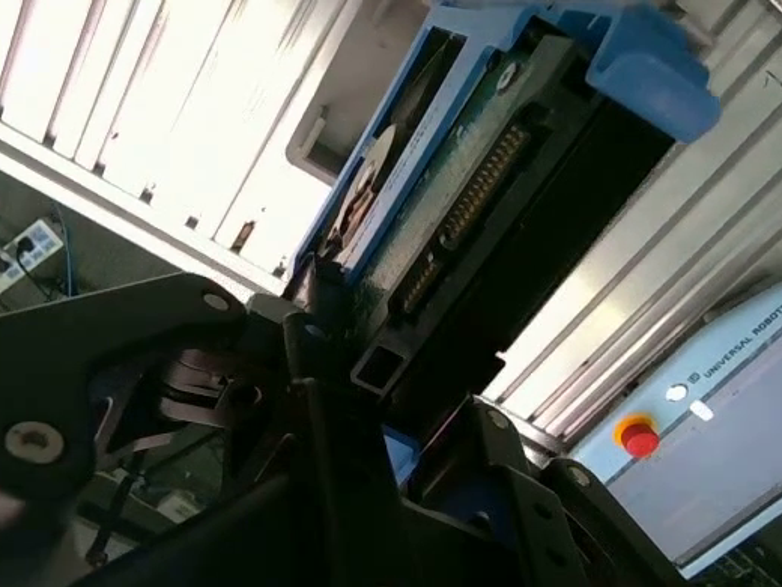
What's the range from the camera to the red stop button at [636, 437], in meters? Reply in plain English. The distance from the camera to the red stop button at [636, 437] is 0.512 meters.
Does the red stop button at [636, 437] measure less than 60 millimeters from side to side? Yes.
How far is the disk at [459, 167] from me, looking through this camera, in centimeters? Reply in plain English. Seen from the camera, the disk at [459, 167] lies at a depth of 11.4 centimeters.
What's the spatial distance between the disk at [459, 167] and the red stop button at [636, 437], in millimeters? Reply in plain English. Measured point to point, the disk at [459, 167] and the red stop button at [636, 437] are 474 millimeters apart.
